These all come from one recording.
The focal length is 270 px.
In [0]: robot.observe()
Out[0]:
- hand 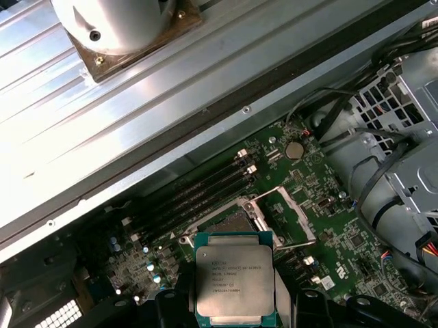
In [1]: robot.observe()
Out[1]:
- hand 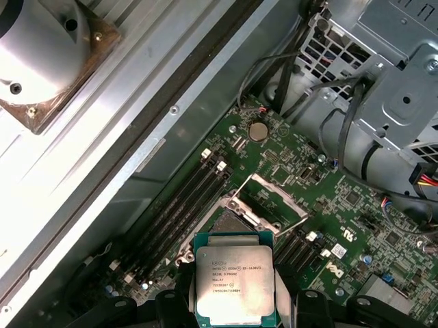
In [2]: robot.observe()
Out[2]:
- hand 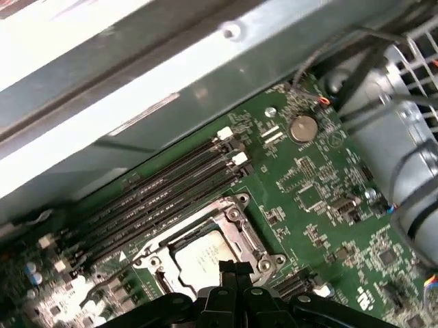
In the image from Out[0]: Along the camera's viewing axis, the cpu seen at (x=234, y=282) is six inches out.
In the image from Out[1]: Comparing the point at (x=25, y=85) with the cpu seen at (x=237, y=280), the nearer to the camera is the cpu seen at (x=237, y=280).
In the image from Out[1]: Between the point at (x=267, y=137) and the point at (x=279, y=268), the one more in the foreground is the point at (x=279, y=268).
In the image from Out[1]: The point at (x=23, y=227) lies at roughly twelve inches from the camera.
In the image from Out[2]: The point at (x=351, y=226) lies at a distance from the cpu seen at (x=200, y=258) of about five inches.
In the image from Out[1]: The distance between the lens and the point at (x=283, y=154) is twelve inches.
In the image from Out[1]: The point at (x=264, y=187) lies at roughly eleven inches from the camera.
